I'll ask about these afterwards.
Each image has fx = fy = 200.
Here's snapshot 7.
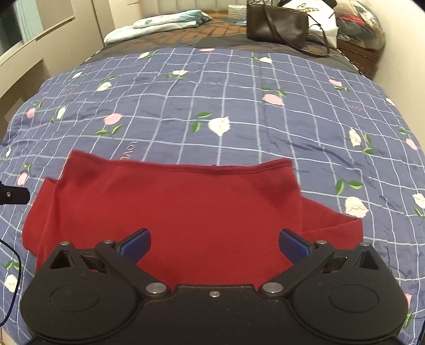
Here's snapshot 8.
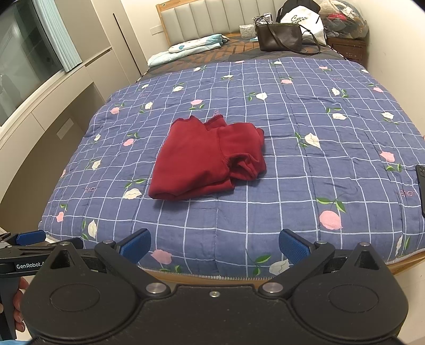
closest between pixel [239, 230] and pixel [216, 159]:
Pixel [239, 230]
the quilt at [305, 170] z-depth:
16.9 in
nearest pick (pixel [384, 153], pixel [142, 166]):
Pixel [384, 153]
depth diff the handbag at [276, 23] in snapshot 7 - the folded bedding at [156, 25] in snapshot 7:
-9.8 in
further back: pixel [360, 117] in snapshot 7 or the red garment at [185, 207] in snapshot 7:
Pixel [360, 117] in snapshot 7
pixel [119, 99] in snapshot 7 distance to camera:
17.4 in
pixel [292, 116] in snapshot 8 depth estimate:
22.0 in
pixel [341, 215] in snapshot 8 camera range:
13.3 in
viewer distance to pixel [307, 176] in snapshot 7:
11.9 in
